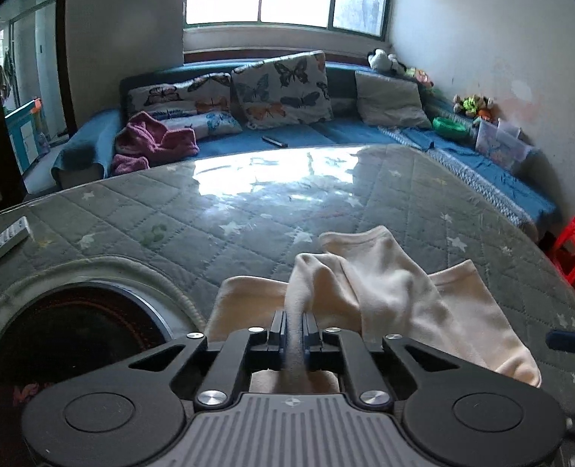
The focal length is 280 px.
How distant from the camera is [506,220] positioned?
354 mm

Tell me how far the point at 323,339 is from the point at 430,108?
244.9 cm

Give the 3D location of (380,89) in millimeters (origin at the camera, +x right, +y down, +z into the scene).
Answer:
(671, -1070, 1769)

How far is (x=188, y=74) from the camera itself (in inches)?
55.40

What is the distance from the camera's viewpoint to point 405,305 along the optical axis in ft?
0.670

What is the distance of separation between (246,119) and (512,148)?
170.8 cm

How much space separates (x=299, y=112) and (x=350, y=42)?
142.4 cm

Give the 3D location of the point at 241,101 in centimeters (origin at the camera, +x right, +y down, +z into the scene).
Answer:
(-27.3, -78.6, 151.5)

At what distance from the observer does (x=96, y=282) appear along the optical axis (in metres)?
0.222

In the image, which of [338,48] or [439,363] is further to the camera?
[338,48]

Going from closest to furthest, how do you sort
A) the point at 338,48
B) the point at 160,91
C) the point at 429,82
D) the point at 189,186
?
the point at 189,186 < the point at 160,91 < the point at 429,82 < the point at 338,48

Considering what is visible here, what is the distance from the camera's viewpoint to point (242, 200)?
33.2 centimetres

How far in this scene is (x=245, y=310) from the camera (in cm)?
18.1

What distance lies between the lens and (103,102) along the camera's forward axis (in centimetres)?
132.8

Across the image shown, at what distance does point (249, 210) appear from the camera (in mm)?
317

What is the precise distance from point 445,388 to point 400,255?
0.680 feet

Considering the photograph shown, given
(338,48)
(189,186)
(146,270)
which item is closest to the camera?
(146,270)

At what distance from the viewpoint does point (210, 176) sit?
1.233ft

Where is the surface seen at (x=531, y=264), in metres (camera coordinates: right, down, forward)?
(0.341, 0.036, 0.277)

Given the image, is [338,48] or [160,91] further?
[338,48]

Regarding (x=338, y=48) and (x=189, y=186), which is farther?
(x=338, y=48)

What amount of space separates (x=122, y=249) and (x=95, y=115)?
4.843 feet

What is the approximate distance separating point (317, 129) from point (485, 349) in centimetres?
155.0
